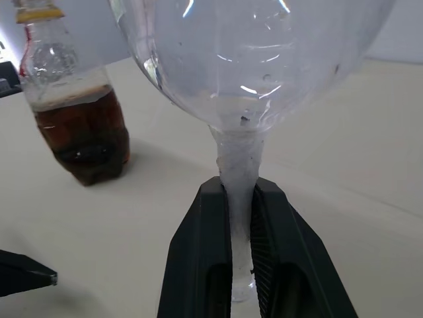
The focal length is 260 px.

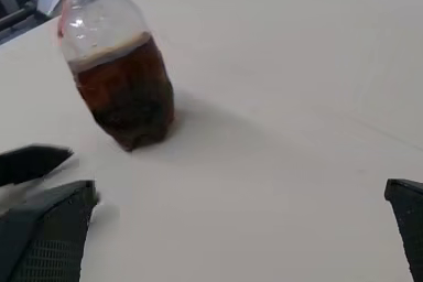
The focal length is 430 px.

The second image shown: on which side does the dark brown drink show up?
left
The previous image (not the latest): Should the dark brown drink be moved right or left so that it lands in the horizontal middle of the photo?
right
